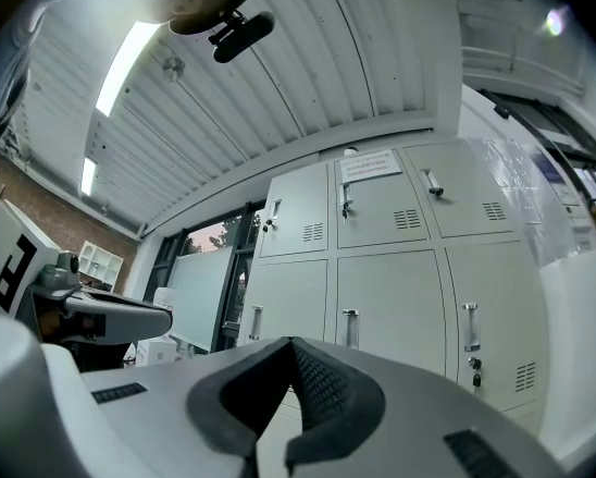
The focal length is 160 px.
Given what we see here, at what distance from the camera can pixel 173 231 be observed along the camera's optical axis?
9.658ft

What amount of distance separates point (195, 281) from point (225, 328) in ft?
3.322

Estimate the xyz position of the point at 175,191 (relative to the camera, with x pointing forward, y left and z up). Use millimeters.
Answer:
(2301, 1972, 824)

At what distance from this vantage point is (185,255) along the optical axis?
2.441 m

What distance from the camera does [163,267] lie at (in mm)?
2573

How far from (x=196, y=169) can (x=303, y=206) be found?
2103 mm

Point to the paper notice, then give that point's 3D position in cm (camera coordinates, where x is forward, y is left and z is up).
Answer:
(371, 164), at (57.6, -27.4, 28.2)

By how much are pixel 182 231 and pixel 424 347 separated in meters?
3.543

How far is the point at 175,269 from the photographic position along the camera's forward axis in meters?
2.402

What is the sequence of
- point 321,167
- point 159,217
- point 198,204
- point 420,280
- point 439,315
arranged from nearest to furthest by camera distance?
point 439,315 → point 420,280 → point 321,167 → point 198,204 → point 159,217

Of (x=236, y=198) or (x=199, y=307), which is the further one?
(x=236, y=198)

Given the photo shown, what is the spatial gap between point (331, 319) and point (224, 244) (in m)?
1.952

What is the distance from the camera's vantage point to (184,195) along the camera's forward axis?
241.0cm

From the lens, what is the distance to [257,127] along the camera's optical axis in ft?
5.004

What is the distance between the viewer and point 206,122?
1429 mm

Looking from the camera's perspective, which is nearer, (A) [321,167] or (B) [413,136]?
(A) [321,167]

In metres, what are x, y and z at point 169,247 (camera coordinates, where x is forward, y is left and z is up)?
(2.969, 2.726, -0.123)

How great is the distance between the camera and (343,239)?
48.5 centimetres
